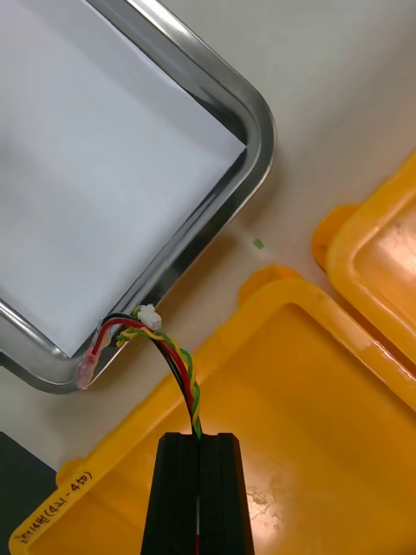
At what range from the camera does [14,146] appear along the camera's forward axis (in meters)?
0.24

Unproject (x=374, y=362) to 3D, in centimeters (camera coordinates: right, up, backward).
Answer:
(10.2, -4.9, -19.8)

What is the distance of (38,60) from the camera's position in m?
0.23

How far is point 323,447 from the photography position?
0.29 meters

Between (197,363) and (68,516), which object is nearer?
(197,363)

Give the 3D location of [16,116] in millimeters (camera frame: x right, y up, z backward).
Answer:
(-128, 112, -235)

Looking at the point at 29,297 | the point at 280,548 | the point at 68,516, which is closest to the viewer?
the point at 29,297

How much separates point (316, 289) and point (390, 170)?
0.368 feet

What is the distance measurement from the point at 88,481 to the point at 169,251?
0.17 meters

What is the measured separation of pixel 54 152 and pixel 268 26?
16.4 cm

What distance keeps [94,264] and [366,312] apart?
18.9 cm

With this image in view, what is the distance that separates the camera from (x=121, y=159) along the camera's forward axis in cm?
23.8

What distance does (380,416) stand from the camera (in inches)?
11.01

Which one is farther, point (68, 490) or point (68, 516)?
point (68, 516)

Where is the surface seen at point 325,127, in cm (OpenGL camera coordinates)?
(8.4, 10.1, -22.7)

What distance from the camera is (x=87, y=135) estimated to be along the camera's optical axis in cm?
23.6

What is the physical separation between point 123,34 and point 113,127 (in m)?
0.06

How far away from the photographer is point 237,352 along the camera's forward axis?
273 mm

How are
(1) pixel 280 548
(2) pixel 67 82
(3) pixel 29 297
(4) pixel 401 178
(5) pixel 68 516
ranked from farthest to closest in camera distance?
(1) pixel 280 548 → (5) pixel 68 516 → (3) pixel 29 297 → (2) pixel 67 82 → (4) pixel 401 178

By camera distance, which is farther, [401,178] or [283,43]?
[283,43]

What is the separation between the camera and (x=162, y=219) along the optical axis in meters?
0.25

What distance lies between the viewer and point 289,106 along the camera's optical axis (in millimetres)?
226

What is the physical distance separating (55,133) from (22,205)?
0.06 m
